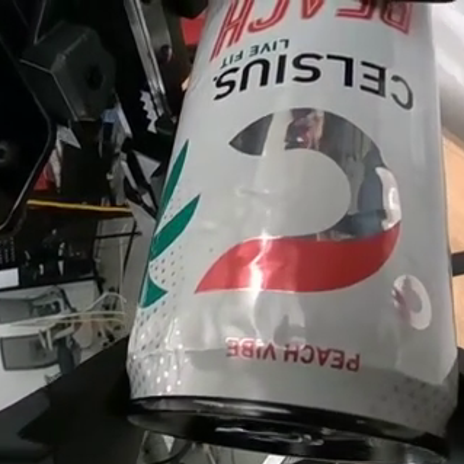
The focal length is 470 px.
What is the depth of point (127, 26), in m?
0.125
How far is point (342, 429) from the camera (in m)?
0.063
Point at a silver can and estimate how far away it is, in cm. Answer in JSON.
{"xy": [293, 346], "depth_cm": 6.3}
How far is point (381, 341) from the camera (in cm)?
6.4
